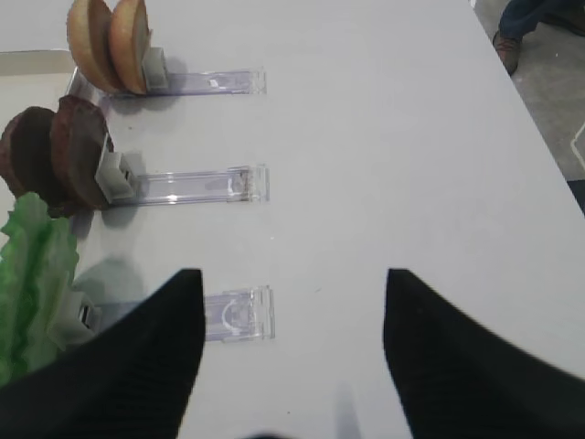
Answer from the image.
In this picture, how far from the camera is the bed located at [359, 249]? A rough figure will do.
I don't see a bed.
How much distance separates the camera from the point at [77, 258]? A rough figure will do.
28 cm.
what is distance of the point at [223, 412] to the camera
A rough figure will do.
28 cm.
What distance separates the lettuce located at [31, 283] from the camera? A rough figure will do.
23 cm.
